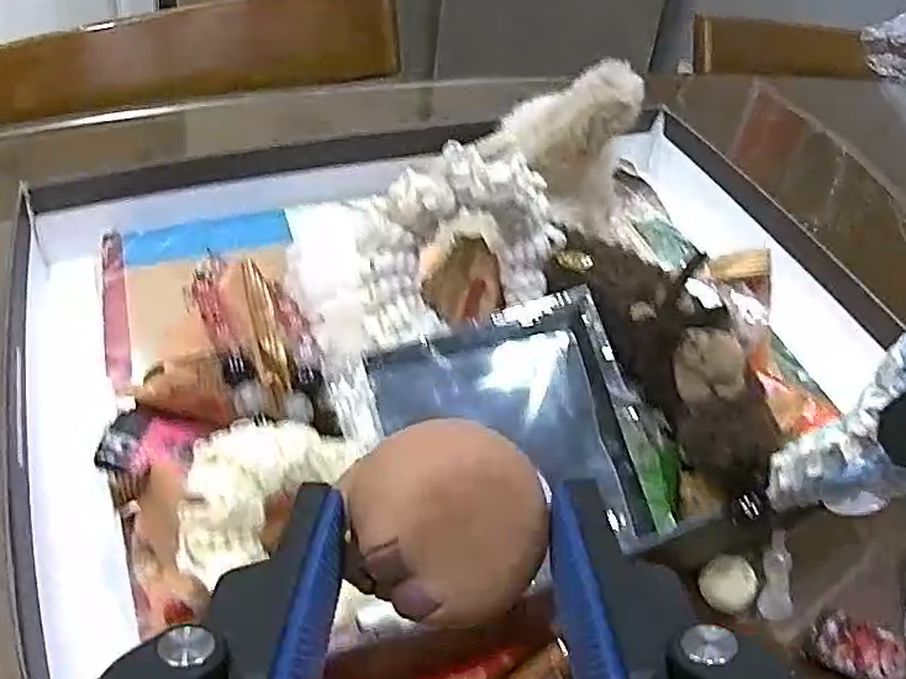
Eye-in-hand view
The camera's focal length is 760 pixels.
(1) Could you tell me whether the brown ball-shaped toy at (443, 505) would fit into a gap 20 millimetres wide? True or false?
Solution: False.
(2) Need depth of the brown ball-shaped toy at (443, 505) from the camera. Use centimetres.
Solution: Approximately 10.8 centimetres.
